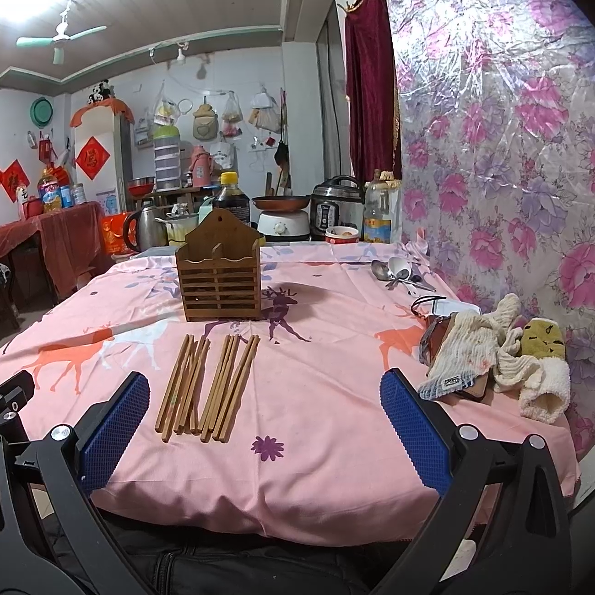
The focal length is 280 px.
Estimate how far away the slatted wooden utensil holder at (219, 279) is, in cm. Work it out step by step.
Real size ≈ 15.1 cm
Edge pixels: (176, 265), (260, 265)
Apparent size = 260 - 176 = 84 px
Distance = focal length × real size / apparent size = 280 × 15.1 / 84 = 50.3 cm
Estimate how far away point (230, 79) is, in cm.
217.7
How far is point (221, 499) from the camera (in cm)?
19.8
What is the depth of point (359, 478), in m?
0.210
